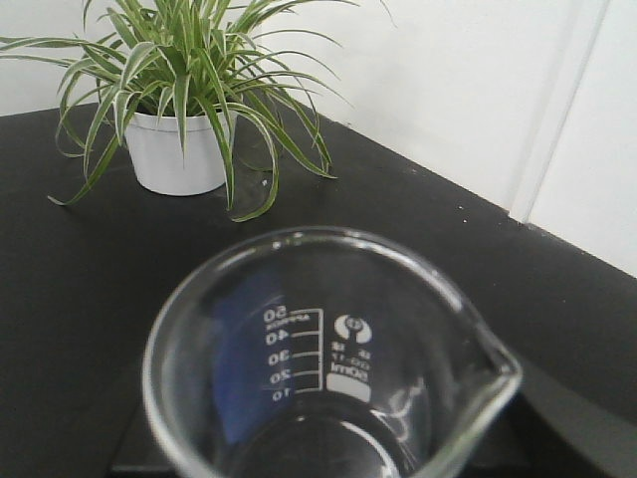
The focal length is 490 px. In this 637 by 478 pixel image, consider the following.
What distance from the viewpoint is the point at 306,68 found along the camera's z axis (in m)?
1.082

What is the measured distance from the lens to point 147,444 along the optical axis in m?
0.079

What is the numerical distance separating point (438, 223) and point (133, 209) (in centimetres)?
46.2

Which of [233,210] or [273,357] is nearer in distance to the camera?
[273,357]

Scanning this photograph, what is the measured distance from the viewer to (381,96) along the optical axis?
0.935m

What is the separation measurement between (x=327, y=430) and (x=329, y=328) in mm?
25

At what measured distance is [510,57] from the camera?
0.722 metres

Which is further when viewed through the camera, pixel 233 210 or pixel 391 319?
pixel 233 210

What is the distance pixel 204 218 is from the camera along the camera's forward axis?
2.356 ft

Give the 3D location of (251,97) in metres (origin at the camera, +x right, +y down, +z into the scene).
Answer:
(-0.094, -0.177, 0.690)

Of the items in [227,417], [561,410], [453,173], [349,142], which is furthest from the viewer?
[349,142]

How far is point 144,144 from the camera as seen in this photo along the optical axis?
2.196 feet

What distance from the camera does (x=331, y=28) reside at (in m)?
1.002

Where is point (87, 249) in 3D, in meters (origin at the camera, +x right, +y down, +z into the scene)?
(-0.304, 0.034, 0.652)

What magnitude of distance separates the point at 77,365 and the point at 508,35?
2.284ft

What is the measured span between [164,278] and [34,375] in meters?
0.179

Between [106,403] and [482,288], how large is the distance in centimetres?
62.3

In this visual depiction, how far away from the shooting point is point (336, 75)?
3.345 ft

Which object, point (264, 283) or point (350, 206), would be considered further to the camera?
point (350, 206)

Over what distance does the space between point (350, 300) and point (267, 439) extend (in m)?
0.038

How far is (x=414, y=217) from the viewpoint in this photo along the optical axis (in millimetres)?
783

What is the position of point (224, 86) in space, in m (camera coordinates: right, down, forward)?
(-0.122, -0.179, 0.642)

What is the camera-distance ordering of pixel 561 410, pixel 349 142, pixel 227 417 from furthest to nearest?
pixel 349 142
pixel 227 417
pixel 561 410
